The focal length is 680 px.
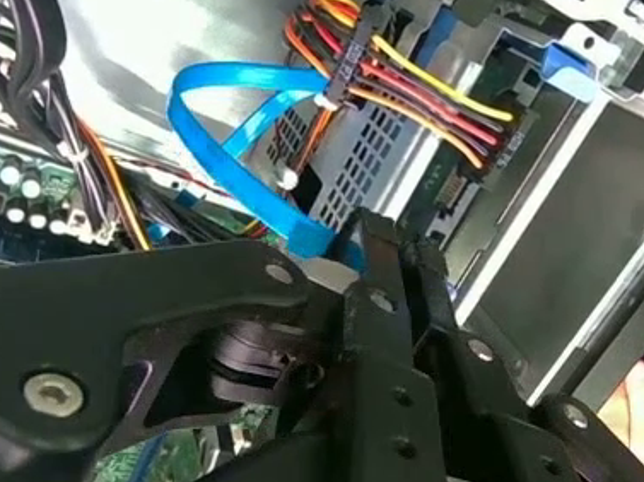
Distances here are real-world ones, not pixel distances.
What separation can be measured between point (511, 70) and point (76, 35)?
0.19 m

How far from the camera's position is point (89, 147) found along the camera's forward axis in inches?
9.74

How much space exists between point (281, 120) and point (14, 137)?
11.4 cm

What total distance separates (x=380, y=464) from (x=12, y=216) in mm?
264

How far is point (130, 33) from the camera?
0.997 feet

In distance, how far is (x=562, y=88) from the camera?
7.36 inches

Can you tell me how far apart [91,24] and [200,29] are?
46mm

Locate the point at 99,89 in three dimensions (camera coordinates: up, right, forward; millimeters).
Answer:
(67, -99, 311)

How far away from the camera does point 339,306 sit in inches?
4.74

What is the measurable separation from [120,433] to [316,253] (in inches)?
2.87

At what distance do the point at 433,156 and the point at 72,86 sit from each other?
0.596 ft

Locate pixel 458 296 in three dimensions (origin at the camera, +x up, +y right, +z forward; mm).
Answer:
(-18, 45, 222)

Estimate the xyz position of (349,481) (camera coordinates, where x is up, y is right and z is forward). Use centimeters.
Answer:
(-2.6, 0.3, 7.1)

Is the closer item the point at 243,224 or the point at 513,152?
the point at 513,152

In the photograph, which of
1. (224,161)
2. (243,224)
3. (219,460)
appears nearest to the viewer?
(224,161)

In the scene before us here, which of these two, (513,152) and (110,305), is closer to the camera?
(110,305)

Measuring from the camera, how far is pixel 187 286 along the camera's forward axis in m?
0.10

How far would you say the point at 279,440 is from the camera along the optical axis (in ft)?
0.28

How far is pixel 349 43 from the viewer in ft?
0.59

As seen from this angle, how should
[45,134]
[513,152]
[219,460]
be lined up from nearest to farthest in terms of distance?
[513,152], [45,134], [219,460]

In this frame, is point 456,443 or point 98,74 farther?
point 98,74

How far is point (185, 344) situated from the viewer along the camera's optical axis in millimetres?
97

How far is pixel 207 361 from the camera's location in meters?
0.11
